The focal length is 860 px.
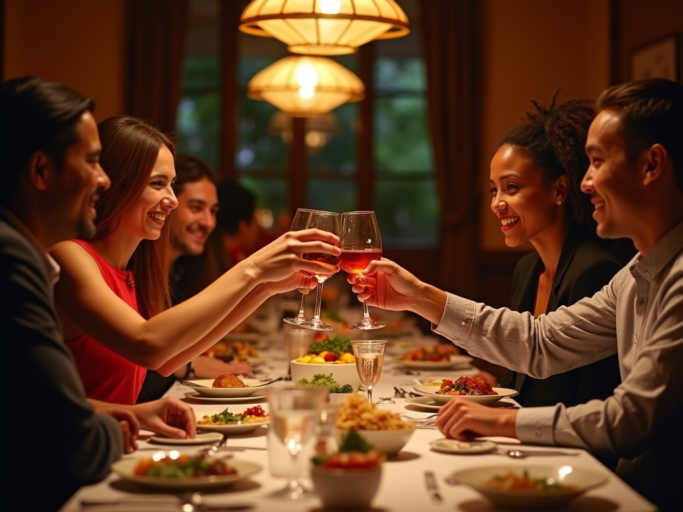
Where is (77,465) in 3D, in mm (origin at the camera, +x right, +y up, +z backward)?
(-496, -395, -1611)

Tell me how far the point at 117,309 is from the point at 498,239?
20.6 ft

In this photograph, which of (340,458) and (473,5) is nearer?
(340,458)

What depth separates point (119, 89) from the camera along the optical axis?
26.7 ft

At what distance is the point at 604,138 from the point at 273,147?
6619 millimetres

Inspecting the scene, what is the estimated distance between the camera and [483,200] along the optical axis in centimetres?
814

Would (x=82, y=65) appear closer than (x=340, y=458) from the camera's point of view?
No

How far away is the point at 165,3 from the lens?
7.98 metres

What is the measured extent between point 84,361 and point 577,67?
6686 millimetres

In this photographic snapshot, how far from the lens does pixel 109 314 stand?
7.27 feet

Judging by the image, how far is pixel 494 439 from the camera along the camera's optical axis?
2020 mm

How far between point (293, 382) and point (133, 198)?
761 mm

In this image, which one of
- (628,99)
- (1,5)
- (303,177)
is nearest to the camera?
(628,99)

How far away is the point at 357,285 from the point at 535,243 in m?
0.72

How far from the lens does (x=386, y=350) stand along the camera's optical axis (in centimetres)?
402

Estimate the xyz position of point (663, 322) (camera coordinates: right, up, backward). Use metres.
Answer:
(0.71, -0.15, -1.89)

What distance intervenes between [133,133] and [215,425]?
3.34ft

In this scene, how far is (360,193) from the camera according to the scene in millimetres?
8414

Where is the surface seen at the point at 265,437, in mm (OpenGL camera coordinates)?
(-182, -432, -2045)

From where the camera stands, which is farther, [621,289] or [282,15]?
[282,15]

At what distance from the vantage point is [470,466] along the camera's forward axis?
177 centimetres

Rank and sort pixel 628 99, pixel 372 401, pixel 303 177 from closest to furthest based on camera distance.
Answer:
pixel 628 99, pixel 372 401, pixel 303 177

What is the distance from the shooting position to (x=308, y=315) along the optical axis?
5.18 metres
